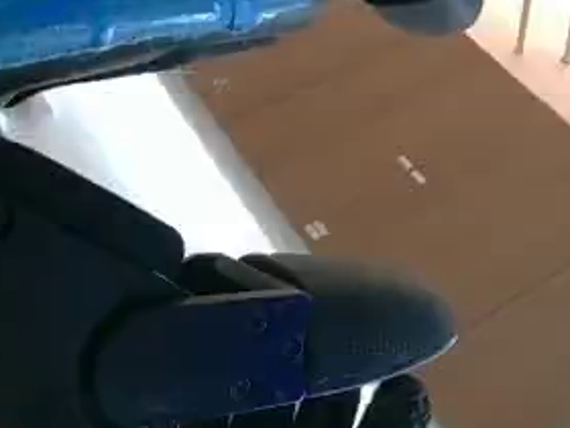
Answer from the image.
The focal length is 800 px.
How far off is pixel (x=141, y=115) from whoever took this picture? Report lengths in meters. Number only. 2.88
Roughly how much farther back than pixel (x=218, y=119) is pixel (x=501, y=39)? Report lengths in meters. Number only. 0.52
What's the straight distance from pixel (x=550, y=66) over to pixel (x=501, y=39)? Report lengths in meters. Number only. 0.24
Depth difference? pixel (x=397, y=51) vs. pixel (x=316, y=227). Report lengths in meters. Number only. 0.37
